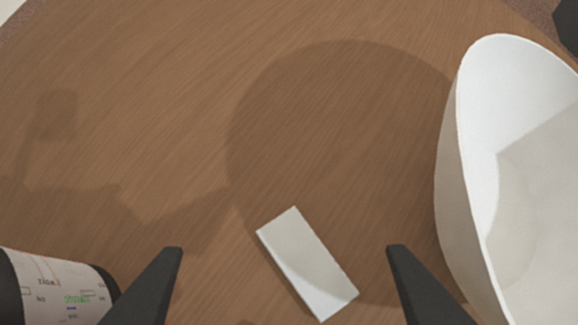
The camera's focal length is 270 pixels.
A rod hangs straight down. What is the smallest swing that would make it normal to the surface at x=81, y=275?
90 degrees
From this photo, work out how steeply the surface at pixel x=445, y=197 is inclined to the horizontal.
73 degrees
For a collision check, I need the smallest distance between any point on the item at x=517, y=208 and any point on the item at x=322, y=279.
2.1in
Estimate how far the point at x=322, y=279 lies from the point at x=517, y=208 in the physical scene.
6.7in
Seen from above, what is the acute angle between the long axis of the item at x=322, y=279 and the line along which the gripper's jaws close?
56 degrees
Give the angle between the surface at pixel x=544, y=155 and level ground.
60 degrees
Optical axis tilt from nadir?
23 degrees
